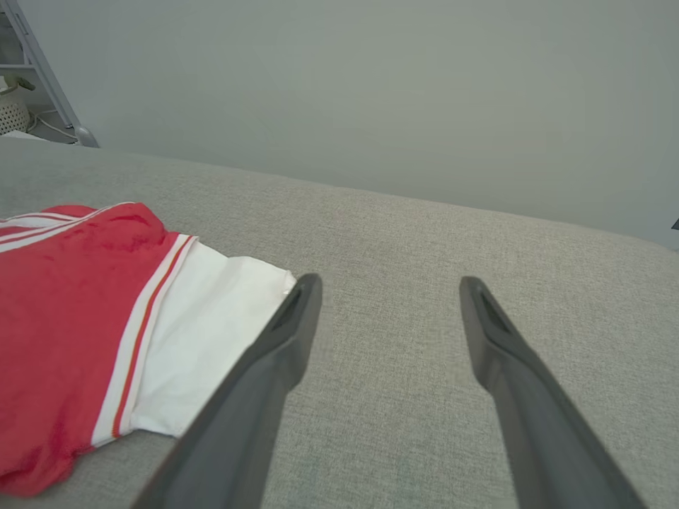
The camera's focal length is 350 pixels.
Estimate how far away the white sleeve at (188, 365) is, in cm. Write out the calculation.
True span: about 13.4 cm
Opposite edges: (153, 431), (247, 257)
Apparent span = sqrt((247 - 153)^2 + (431 - 257)^2) = 198 px
Depth = focal length * true span / apparent span = 350 * 13.4 / 198 = 23.7 cm
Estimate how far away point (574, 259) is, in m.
0.33
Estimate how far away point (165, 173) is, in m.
0.40
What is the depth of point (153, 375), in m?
0.20
